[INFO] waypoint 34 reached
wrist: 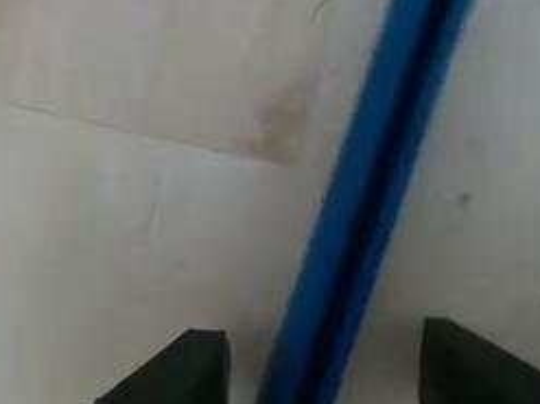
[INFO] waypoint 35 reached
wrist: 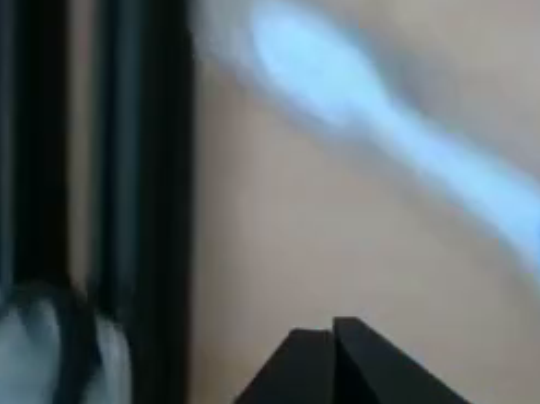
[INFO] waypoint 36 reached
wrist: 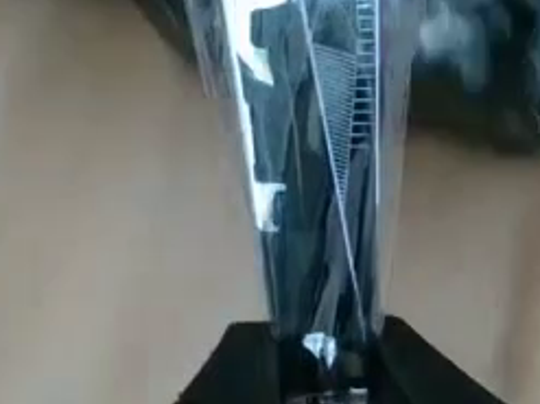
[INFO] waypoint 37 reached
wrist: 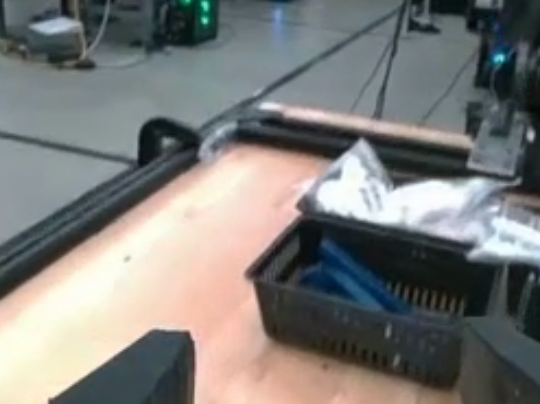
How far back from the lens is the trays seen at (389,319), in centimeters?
I'd estimate 42.9 cm.
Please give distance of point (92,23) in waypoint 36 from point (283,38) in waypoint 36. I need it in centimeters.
About 18.2 cm.
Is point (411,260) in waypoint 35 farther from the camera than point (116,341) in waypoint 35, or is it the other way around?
Point (116,341) in waypoint 35, it's more distant.
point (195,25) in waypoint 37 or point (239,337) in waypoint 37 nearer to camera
Point (239,337) in waypoint 37 is closer to the camera.
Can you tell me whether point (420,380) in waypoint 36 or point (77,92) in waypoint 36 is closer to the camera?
point (420,380) in waypoint 36
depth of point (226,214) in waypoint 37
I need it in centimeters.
Its depth is about 66.7 cm.
